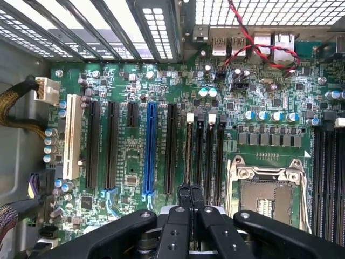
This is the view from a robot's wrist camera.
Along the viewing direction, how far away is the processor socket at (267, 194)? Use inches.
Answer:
8 in.
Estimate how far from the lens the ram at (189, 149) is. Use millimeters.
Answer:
213 mm.
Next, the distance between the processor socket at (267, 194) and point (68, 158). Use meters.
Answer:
0.20 m.
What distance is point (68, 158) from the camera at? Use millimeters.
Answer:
212 mm.
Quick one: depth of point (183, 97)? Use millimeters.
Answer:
217 mm.
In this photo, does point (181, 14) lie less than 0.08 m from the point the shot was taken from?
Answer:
No.
